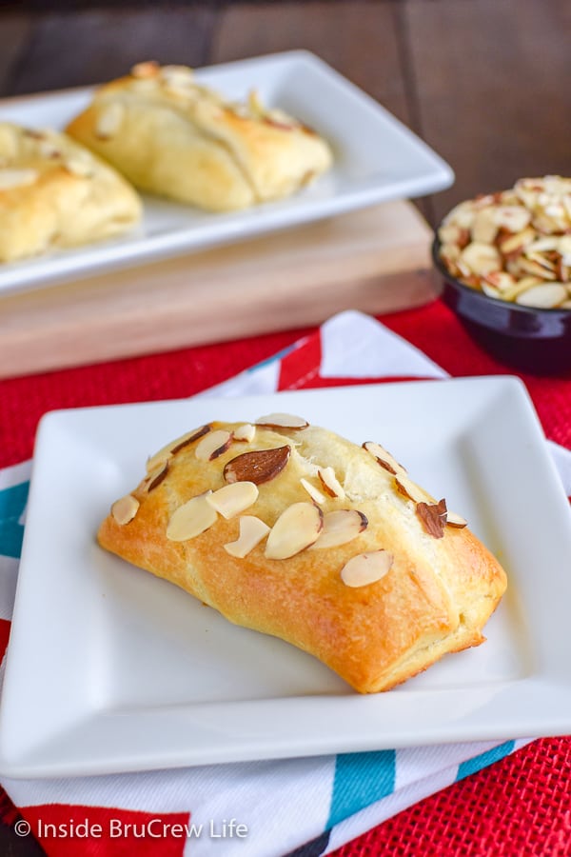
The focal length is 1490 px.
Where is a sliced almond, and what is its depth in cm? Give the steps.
Location: (257, 465)
Endpoints: (224, 475), (289, 455)
Span in the image = √((289 − 224)² + (475 − 455)²) = 68 px
Actual span ≈ 1.8 cm
Depth = focal length × actual span ÷ span in the image = 1490 × 1.8 ÷ 68 = 39.4 cm
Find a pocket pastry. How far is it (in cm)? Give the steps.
Location: (309, 546)
Endpoints: (144, 480), (489, 614)
Span in the image = √((489 − 144)² + (614 − 480)²) = 370 px
Actual span ≈ 9.6 cm
Depth = focal length × actual span ÷ span in the image = 1490 × 9.6 ÷ 370 = 38.7 cm
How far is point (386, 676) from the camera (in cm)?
36.3
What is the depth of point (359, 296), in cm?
57.3
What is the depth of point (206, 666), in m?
0.38
